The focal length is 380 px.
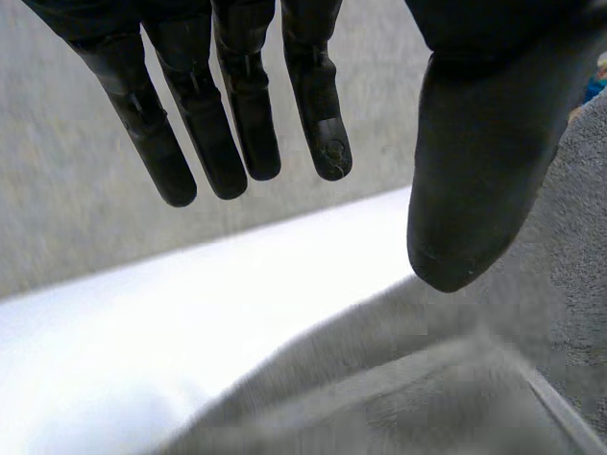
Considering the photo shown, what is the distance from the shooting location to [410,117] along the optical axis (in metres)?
0.940

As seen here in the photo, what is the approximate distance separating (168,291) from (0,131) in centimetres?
31.2

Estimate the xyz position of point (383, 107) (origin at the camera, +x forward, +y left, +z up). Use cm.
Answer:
(88.3, -18.8, 28.0)

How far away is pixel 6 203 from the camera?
20.68 inches

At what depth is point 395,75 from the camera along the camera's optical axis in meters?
0.885

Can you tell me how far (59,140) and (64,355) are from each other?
0.314 metres

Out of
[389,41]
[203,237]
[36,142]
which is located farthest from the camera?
[389,41]

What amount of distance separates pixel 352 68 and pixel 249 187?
1.143 feet

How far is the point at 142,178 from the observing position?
619mm

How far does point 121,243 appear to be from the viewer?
0.619m

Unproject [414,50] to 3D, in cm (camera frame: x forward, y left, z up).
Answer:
(90.4, -26.7, 42.6)

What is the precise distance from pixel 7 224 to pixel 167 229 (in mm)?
222

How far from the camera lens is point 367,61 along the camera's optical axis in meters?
0.832

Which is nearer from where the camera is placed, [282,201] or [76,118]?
[76,118]

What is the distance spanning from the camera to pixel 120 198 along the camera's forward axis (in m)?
0.606

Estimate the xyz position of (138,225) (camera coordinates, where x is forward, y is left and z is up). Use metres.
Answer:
(0.629, 0.275, 0.004)

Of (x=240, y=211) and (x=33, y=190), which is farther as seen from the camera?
(x=240, y=211)

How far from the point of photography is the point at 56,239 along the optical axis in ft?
1.860

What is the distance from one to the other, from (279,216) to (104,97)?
1.225 feet

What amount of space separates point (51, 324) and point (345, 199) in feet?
1.981

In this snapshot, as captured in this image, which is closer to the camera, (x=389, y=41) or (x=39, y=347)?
(x=39, y=347)

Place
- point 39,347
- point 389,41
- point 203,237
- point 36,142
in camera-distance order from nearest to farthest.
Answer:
point 39,347 < point 36,142 < point 203,237 < point 389,41

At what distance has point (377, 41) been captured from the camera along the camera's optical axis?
2.747 feet
